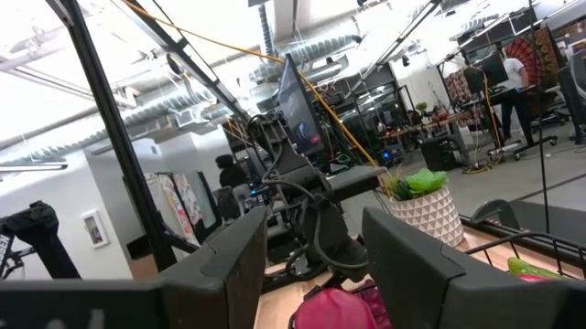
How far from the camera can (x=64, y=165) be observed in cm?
470.0

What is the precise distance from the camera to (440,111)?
5.025 metres

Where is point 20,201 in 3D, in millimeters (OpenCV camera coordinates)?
(-4167, 542, 4532)

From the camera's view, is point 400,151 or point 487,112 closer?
point 487,112

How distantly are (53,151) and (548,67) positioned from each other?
7.255 metres

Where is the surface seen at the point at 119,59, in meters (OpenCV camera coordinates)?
(-2.054, -1.281, 3.528)

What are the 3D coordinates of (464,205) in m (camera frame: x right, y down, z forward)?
(1.801, 0.402, 3.047)

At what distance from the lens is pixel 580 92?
137.45 inches

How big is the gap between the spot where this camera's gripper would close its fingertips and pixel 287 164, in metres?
0.432

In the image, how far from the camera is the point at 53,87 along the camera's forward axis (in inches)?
136.81

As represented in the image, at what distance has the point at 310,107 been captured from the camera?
3.502ft

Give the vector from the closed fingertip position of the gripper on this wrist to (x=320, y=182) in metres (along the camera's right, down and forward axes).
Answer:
(0.039, 0.008, 0.394)

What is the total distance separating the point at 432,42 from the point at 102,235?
21.514 feet

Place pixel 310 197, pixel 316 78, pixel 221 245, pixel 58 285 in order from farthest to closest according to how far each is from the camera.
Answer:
pixel 316 78, pixel 310 197, pixel 221 245, pixel 58 285

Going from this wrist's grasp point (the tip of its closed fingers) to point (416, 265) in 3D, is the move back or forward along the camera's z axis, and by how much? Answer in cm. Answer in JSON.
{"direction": "back", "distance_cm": 4.0}

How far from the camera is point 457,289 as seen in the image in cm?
5.5

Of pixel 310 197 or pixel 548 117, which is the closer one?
pixel 310 197

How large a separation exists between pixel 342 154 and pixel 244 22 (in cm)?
301.2

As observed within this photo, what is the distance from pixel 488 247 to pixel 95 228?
561.6cm

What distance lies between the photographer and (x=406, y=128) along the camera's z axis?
211.97 inches

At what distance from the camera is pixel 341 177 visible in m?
1.288

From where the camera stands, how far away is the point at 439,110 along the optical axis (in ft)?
16.630

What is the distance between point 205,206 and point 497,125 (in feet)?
16.709

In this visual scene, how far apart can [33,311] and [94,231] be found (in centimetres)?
581.0

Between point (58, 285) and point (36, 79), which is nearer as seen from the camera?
point (58, 285)

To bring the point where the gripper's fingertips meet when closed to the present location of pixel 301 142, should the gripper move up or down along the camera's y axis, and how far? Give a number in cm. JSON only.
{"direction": "up", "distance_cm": 13.2}

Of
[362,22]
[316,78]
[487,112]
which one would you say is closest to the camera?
[487,112]
